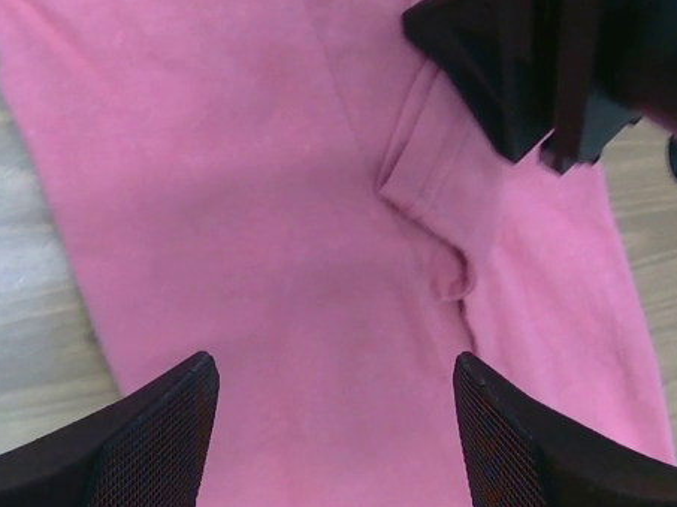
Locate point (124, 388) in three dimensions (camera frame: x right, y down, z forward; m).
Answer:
(-0.081, 0.051, 0.220)

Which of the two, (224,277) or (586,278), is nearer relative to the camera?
(224,277)

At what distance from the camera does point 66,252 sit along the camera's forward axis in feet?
0.704

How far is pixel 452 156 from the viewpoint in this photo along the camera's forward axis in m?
0.264

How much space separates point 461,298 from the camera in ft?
0.889

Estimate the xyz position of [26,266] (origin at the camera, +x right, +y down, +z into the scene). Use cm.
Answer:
(-11.1, 0.5, 21.0)

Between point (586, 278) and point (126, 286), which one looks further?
point (586, 278)

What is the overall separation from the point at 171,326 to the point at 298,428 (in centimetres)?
6.8

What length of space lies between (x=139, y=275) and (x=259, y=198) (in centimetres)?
5.5

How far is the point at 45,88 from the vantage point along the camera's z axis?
0.693ft

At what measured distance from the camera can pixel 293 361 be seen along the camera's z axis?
0.791ft

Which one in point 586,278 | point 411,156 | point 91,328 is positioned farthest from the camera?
point 586,278

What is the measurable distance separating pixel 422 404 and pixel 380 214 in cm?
9.0

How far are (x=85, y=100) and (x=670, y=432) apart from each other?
343 millimetres

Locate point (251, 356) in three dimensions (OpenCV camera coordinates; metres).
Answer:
(-0.035, 0.042, 0.234)

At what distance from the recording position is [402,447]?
0.264 meters

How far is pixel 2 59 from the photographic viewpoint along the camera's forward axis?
206mm

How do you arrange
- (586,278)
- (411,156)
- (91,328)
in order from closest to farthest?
(91,328)
(411,156)
(586,278)

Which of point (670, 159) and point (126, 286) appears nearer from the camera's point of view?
point (126, 286)

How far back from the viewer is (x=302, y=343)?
242 millimetres

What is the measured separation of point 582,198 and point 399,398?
0.138 metres

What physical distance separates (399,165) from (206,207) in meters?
0.084

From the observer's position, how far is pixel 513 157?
201 mm
